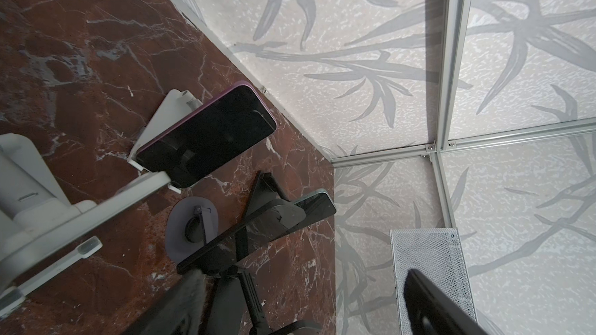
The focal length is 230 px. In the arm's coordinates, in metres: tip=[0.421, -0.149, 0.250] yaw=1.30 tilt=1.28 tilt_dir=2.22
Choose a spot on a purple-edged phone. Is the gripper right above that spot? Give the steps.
Purple-edged phone: at (222, 129)
Going straight down, the gripper lands at: (49, 272)
Offset right in the picture ≈ 0.066 m
Offset up in the picture ≈ 0.130 m
Picture right, in the arm's axes = (cos(yaw), sin(yaw)) = (cos(1.30), sin(1.30)) = (0.267, 0.964)
Picture up, in the arm's axes = (-sin(yaw), cos(yaw)) = (-0.964, 0.267)
Move = offset right × picture right + offset up × picture up = 0.066 × (0.267, 0.964) + 0.130 × (-0.964, 0.267) = (-0.108, 0.098) m
Target = tip + move = (0.421, -0.149) + (-0.108, 0.098) = (0.313, -0.051) m
Length of the move = √((-0.108)² + 0.098²) = 0.146 m
Lined up (within 0.02 m)? 0.146 ≥ 0.02, so no
